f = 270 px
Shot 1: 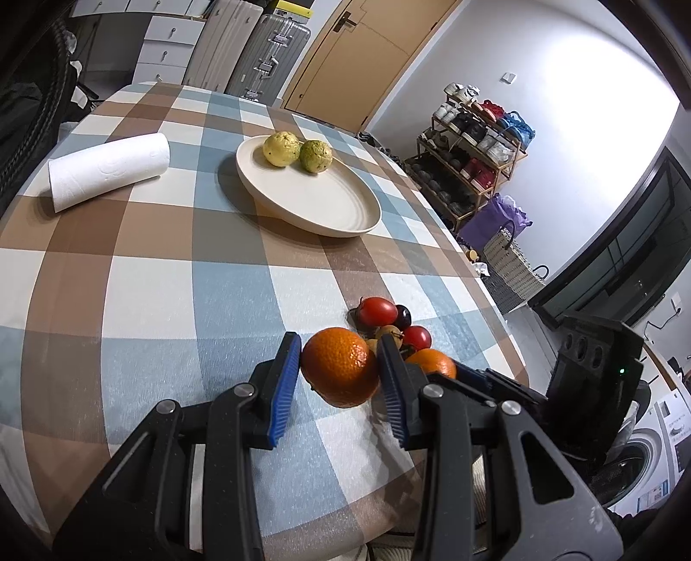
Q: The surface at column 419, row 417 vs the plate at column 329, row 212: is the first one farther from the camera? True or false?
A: False
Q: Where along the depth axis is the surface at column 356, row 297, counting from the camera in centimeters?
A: 25.5cm
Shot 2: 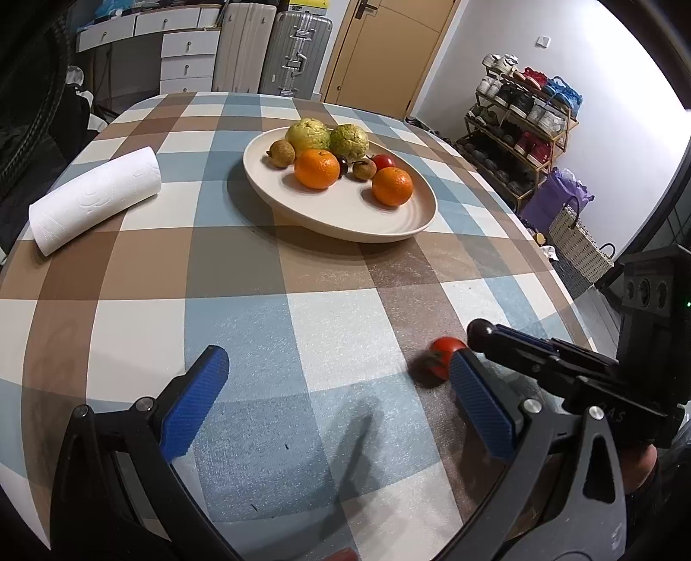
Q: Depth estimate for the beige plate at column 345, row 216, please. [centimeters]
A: 23.3cm
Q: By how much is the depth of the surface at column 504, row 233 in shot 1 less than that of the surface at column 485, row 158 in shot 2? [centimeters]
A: 36.0cm
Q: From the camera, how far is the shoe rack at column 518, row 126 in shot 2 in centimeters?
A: 123.2cm
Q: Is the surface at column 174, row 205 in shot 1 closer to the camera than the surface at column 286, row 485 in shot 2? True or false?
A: False
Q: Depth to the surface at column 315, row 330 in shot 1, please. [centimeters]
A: 20.4cm
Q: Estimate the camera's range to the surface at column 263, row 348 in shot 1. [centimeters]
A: 17.2cm
